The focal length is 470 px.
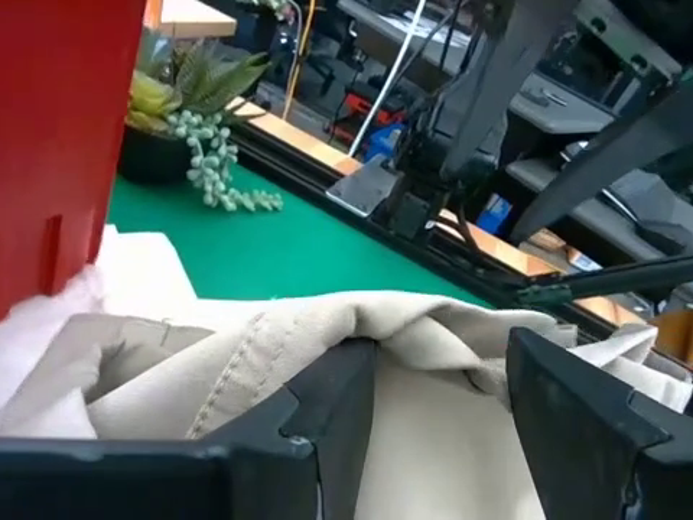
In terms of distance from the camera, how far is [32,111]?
21.7cm

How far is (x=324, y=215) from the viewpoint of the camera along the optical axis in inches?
18.97

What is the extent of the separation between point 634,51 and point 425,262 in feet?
1.075

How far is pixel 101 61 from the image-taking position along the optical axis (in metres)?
0.238

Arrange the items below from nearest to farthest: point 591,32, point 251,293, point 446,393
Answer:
point 446,393, point 591,32, point 251,293

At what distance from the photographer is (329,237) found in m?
0.455

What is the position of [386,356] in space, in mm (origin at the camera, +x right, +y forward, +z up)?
(10, 111, -23)

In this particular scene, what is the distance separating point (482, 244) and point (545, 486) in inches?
18.50

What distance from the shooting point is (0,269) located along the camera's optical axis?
0.247m

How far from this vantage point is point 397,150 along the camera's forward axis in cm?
44.5

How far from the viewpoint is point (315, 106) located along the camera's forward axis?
125.53 inches

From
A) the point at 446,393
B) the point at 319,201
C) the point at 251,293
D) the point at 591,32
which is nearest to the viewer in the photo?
the point at 446,393

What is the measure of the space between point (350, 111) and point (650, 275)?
9.136 feet

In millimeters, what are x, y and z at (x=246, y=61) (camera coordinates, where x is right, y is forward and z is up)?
(-85, 410, 170)

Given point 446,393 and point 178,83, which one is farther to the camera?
point 178,83

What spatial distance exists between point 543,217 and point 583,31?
2.73 inches

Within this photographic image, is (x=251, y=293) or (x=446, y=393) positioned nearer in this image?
(x=446, y=393)

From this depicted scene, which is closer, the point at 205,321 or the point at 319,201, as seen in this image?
the point at 205,321

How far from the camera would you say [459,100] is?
0.397m

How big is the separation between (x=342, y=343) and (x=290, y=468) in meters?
0.045

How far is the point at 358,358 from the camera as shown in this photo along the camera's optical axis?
0.085 meters

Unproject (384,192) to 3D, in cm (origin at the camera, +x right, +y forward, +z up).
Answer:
(4.5, 54.1, 7.7)

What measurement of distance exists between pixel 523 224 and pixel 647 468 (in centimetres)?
12.3
